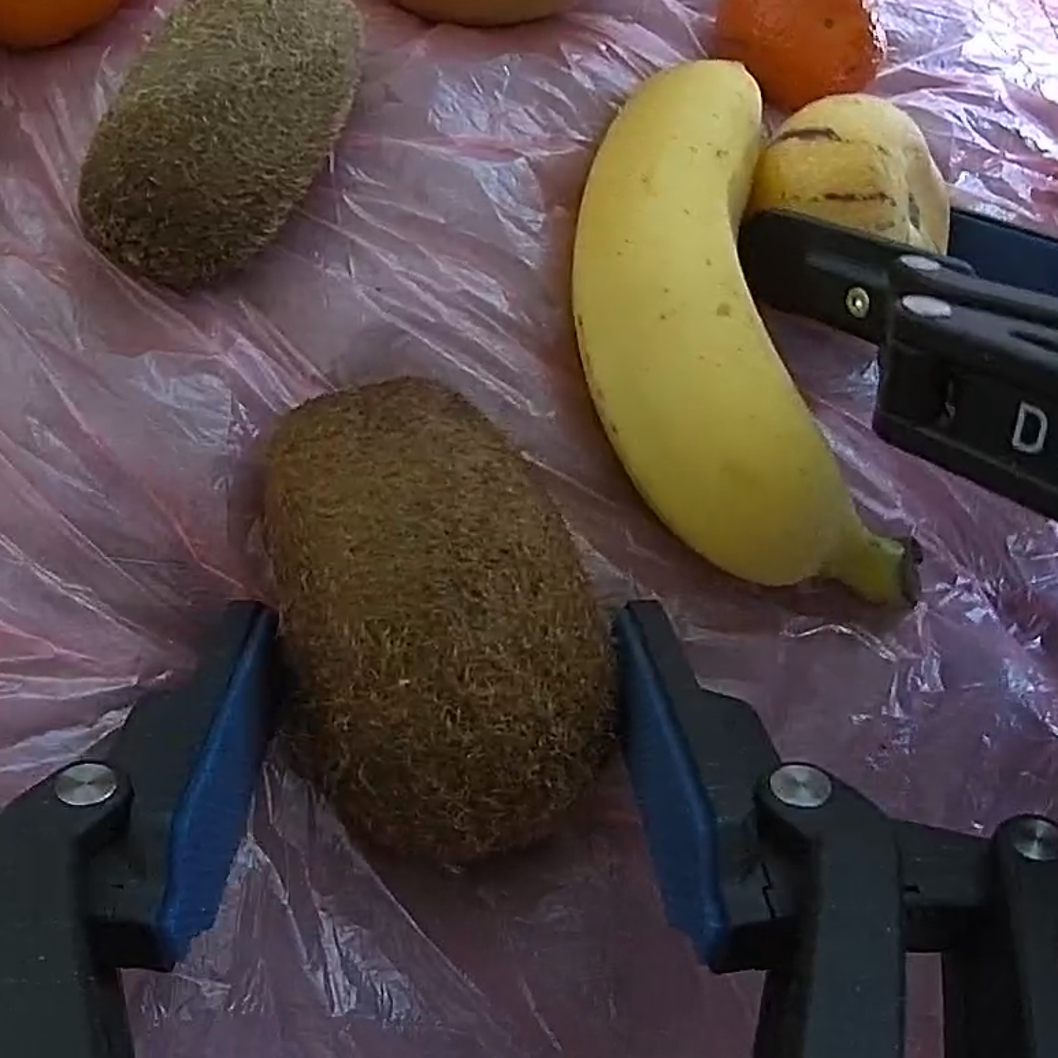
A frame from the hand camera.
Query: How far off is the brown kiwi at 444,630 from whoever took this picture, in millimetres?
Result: 98 mm.
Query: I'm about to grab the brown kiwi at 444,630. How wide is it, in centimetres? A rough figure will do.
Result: 4 cm.
